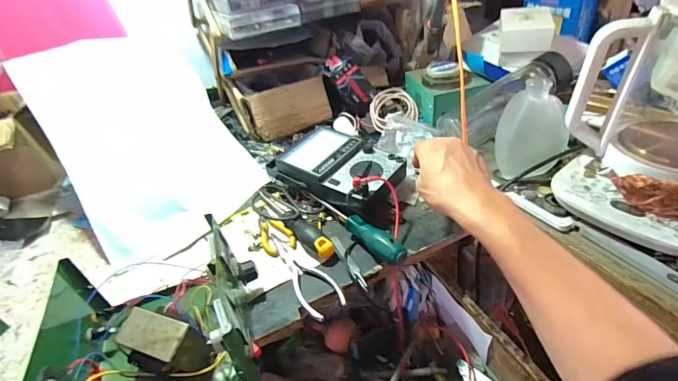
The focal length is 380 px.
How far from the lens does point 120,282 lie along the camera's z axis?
0.493m

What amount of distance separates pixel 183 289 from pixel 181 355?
65 millimetres

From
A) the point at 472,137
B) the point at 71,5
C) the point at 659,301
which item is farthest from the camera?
the point at 71,5

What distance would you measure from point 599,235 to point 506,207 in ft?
0.466

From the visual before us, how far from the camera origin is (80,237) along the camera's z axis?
22.33 inches

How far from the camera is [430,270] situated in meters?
0.545

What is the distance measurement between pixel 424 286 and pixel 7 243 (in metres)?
0.616

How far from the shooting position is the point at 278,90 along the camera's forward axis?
0.660m

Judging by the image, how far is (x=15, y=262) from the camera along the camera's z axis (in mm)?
548

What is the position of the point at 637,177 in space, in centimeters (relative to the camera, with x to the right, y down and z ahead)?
(31.9, -1.4, 40.7)

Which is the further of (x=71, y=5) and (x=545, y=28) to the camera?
(x=71, y=5)

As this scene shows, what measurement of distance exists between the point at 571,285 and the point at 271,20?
1.741 feet

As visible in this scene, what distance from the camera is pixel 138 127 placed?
0.588 meters

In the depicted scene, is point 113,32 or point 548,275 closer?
point 548,275

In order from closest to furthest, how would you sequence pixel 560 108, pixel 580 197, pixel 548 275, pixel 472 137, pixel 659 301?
pixel 548 275, pixel 659 301, pixel 580 197, pixel 560 108, pixel 472 137

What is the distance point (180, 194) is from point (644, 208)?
0.601m

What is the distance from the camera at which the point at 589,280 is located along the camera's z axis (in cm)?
31.5

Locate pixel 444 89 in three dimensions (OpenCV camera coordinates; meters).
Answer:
(0.171, -0.165, 0.619)

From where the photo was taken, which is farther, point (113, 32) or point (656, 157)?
point (113, 32)

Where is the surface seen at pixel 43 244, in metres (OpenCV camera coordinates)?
(-0.441, 0.080, 0.568)

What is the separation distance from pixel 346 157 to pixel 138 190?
1.028ft

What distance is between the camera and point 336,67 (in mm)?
644

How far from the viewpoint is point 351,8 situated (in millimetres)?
651
